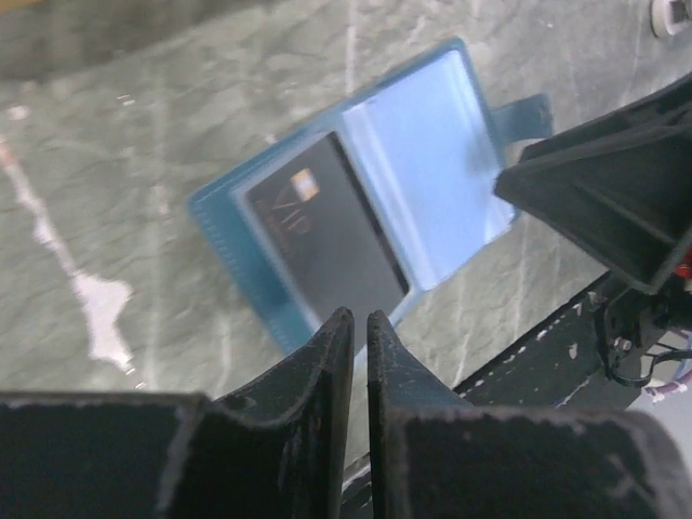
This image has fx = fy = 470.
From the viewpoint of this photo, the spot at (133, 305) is 17.5 centimeters away.
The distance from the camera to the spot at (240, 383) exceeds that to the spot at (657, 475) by 17.1 centimeters.
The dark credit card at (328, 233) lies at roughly 19.7 centimeters from the camera.
